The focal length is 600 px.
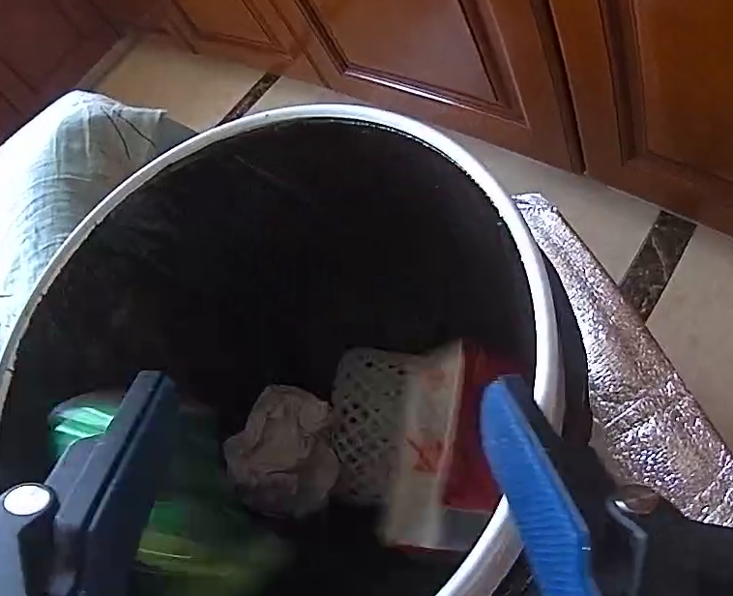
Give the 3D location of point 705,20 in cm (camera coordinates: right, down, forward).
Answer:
(26.6, -20.2, 36.7)

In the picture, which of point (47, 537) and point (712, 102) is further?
point (712, 102)

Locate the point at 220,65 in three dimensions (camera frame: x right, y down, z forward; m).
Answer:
(-0.301, -0.481, 1.148)

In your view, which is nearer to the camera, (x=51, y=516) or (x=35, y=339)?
(x=51, y=516)

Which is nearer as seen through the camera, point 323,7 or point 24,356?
point 24,356

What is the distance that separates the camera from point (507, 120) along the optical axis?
0.682 metres

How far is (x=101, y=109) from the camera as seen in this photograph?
38.9 cm

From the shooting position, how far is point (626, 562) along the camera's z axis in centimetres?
7.1

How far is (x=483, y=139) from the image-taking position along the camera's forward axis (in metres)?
0.768

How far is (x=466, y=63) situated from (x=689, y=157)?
27.2 cm

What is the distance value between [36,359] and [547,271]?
0.628 ft

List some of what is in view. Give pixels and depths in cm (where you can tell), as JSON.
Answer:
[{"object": "round trash bin", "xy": [311, 117], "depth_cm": 20.6}, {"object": "crumpled paper ball", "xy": [282, 450]}, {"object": "silver foil mat", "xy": [630, 356], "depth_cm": 40.0}, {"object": "white-and-red packet", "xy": [428, 453]}, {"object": "blurred green wrapper", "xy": [195, 542]}]

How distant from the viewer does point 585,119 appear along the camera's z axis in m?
0.580

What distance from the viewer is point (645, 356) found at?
15.56 inches

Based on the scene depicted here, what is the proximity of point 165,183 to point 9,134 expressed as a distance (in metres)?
1.493

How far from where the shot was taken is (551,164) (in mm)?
705

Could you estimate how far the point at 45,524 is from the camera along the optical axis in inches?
2.72

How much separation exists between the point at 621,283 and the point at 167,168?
1.844 feet
